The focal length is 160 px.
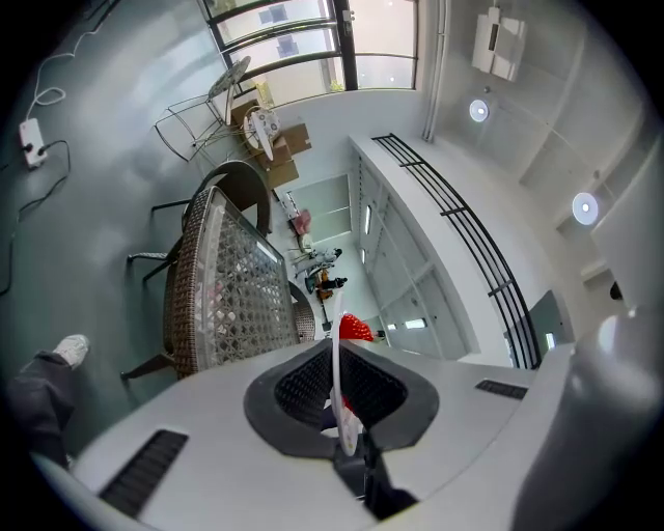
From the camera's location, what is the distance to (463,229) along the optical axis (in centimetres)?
201.0

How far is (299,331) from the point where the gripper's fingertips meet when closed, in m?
1.00

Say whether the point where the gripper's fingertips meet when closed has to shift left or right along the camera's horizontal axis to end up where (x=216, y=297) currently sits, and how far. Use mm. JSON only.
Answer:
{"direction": "left", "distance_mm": 290}

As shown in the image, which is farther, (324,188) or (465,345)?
(324,188)

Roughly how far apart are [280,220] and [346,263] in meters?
3.10

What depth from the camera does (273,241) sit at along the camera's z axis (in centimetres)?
315.8

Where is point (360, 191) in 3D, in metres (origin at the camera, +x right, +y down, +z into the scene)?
(0.886, -2.331, 4.742)

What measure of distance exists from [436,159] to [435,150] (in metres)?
0.44

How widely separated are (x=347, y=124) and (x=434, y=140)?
2.35 metres

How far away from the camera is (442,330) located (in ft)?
7.69

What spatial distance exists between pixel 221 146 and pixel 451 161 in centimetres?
435.6

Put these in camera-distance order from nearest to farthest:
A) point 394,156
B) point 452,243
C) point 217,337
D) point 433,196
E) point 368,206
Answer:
point 217,337 → point 452,243 → point 433,196 → point 394,156 → point 368,206

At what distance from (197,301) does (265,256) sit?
43.4 centimetres

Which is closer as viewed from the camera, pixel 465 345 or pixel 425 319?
pixel 465 345

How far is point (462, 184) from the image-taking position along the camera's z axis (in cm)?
236.4

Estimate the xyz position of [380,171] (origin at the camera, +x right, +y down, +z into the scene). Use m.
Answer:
(0.849, -1.657, 2.520)

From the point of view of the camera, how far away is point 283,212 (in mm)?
4556

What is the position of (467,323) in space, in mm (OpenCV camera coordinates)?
(1573, 700, 1437)

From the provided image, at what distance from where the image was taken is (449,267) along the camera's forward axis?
5.473 feet

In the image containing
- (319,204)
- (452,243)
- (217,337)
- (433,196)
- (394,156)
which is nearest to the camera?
(217,337)

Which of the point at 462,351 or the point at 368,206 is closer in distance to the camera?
the point at 462,351

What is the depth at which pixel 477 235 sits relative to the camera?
190.8 centimetres

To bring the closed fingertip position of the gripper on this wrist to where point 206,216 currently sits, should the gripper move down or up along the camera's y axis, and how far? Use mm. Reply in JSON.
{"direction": "up", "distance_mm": 181}

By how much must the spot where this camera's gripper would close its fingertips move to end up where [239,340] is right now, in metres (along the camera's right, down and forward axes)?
(-0.253, 0.148, 0.239)

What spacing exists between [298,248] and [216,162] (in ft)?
12.39

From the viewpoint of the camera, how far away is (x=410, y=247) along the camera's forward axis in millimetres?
2841

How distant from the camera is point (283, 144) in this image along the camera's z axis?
258.6 centimetres
